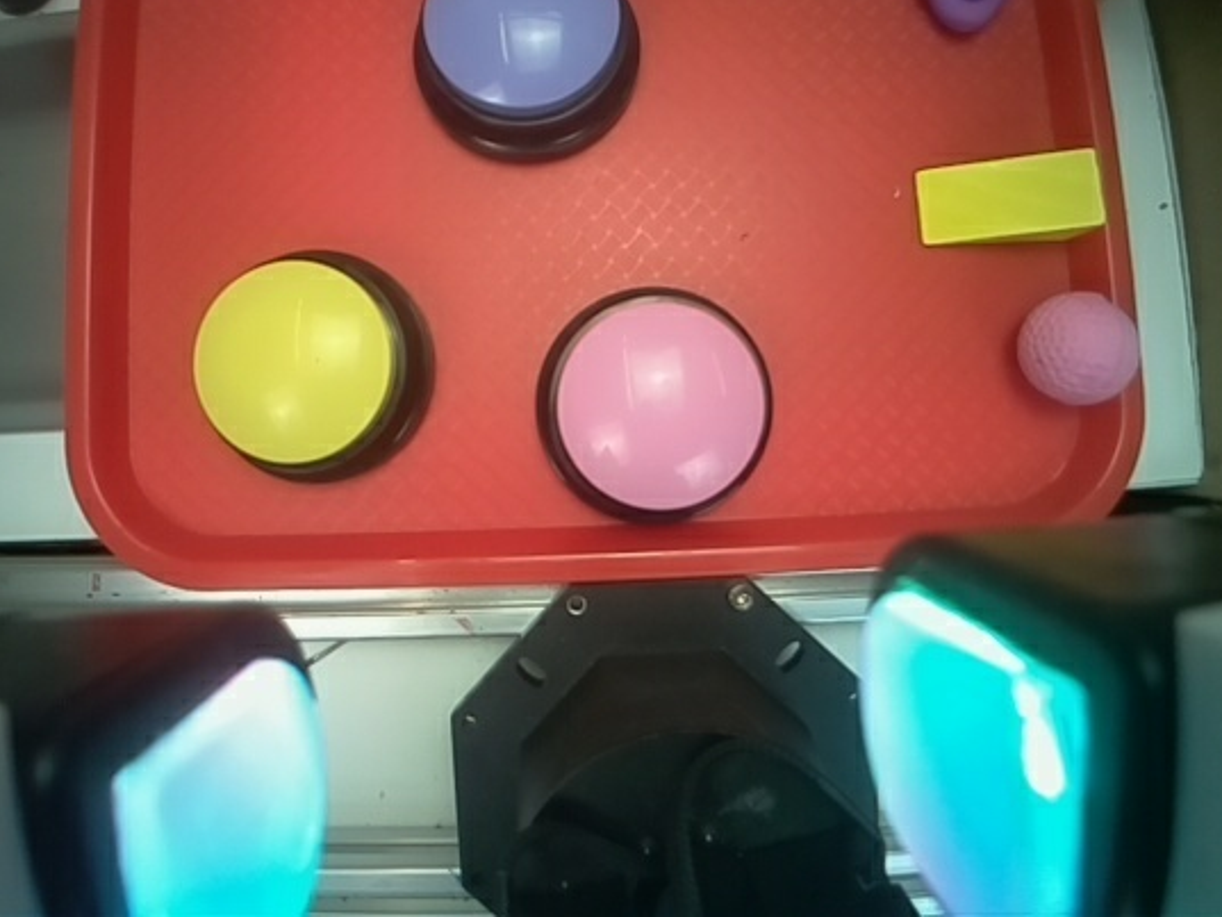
the pink dimpled ball est. width	4.2 centimeters
the pink-domed button seen at (656, 401) measured width	8.3 centimeters
range the yellow-domed button seen at (301, 367) to the purple button seen at (524, 37)	14.2 centimeters
direct distance the pink-domed button seen at (656, 401)–the yellow wedge seen at (1011, 196)	16.3 centimeters
the yellow wedge real-world length	6.9 centimeters
the yellow wedge real width	3.2 centimeters
